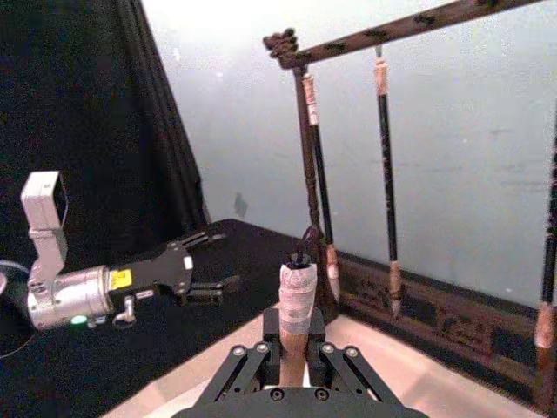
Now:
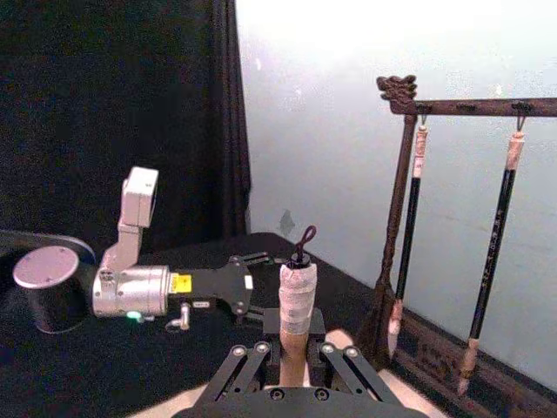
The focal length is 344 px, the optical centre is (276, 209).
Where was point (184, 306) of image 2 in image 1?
[128, 299]
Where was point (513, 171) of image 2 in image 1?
[384, 96]
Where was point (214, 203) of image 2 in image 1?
[168, 203]
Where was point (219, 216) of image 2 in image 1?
[176, 214]
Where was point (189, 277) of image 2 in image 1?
[128, 271]
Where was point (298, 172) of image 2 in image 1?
[238, 153]
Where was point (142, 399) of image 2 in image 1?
[111, 399]
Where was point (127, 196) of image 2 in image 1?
[26, 200]
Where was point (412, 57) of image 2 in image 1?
[308, 14]
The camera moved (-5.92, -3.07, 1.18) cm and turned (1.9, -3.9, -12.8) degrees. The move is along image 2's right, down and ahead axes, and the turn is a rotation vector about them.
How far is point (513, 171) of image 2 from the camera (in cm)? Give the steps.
Same point in image 1: (384, 96)
Lens distortion: small
With the camera's turn undone = (384, 96) rotated by (-1.9, 3.9, 12.8) degrees = (431, 135)
Parallax in x = 431 - 513 = -82 px
Pixels from centre = 431 - 276 = 155 px
Depth = (focal length * move right - pixels from centre * move ahead) / parallax = (344 * (-5.92) - 155 * 1.18) / (-82) = (-2036.48 - 182.9) / (-82) = -2219.38 / (-82) = 27.1 cm
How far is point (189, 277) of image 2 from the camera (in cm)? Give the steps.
Same point in image 1: (128, 271)
Lens distortion: small
With the camera's turn undone = (128, 271) rotated by (-1.9, 3.9, 12.8) degrees = (143, 250)
Parallax in x = 143 - 189 = -46 px
Pixels from centre = 143 - 276 = -133 px
Depth = (focal length * move right - pixels from centre * move ahead) / parallax = (344 * (-5.92) - (-133) * 1.18) / (-46) = (-2036.48 - (-156.94)) / (-46) = -1879.54 / (-46) = 40.9 cm
